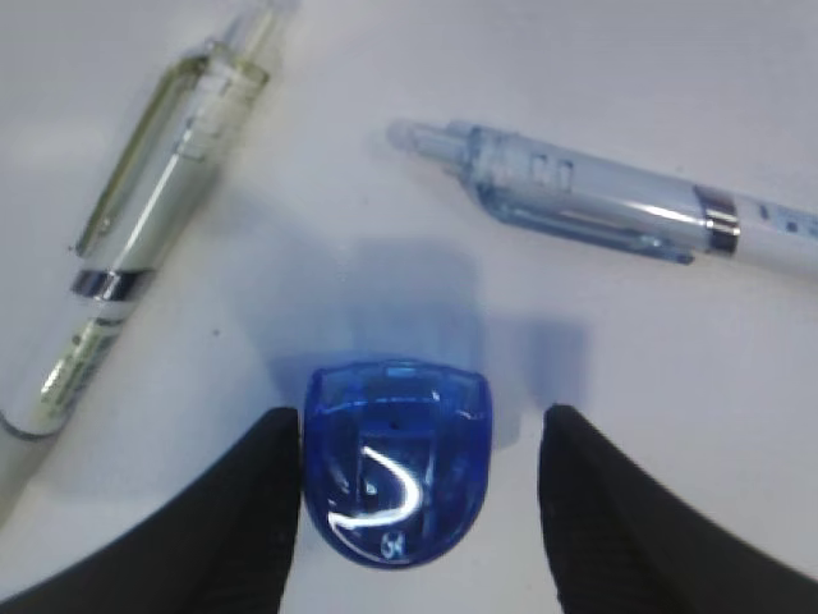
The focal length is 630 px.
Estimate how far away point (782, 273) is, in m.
0.121
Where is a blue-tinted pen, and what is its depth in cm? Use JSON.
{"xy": [602, 211], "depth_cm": 11.5}
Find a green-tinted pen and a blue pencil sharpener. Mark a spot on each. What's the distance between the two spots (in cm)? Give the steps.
Green-tinted pen: at (139, 219), depth: about 11.3 cm
Blue pencil sharpener: at (395, 458), depth: about 12.0 cm
Offset across the image: about 6.4 cm
Depth offset = 12.0 - 11.3 = 0.7 cm
Straight-line distance = sqrt(offset across the image^2 + depth offset^2) = sqrt(6.4^2 + 0.7^2) = 6.4 cm
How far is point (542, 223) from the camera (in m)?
0.118
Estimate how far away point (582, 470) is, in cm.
9.4
